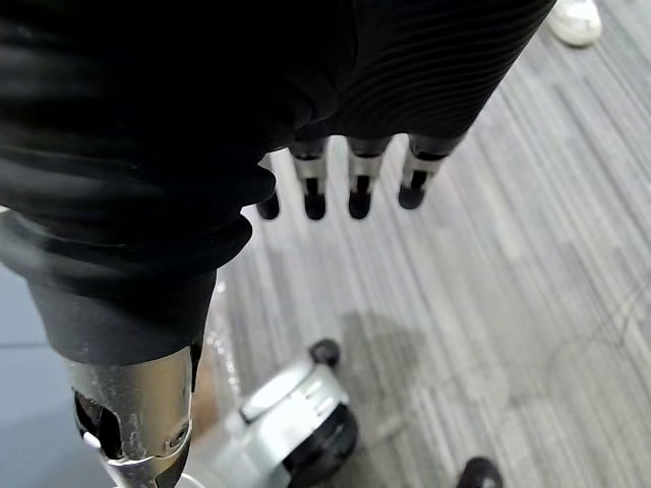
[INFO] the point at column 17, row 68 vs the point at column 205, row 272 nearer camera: the point at column 17, row 68
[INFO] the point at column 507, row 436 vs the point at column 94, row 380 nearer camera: the point at column 94, row 380
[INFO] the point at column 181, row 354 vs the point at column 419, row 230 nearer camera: the point at column 181, row 354
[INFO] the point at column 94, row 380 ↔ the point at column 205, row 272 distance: 35 mm
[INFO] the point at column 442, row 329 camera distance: 626 mm
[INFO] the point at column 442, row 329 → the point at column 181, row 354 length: 636 mm
